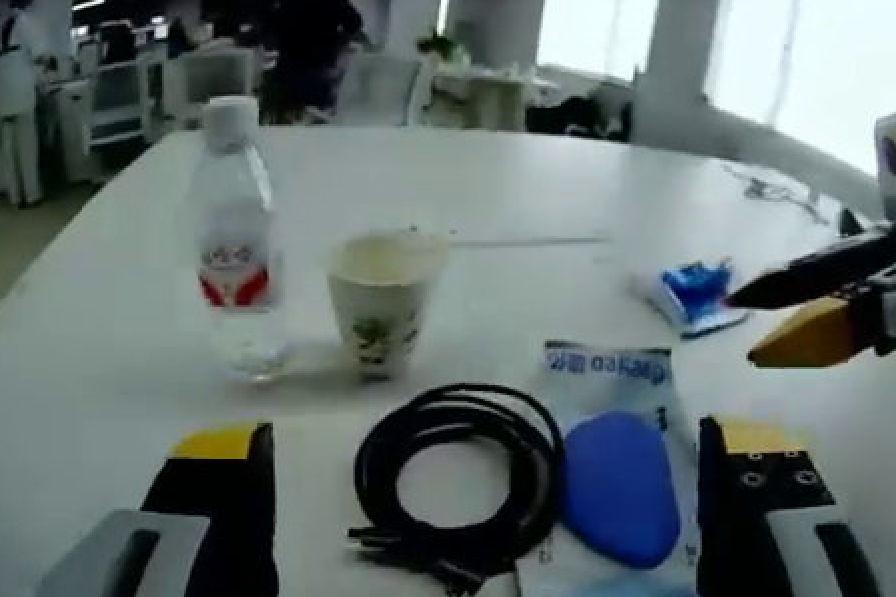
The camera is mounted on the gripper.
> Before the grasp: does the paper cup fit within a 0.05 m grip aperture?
no
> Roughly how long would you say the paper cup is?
In the real world, the longest dimension of the paper cup is about 0.088 m.
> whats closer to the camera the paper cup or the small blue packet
Of the paper cup and the small blue packet, the lower depth value goes to the paper cup.
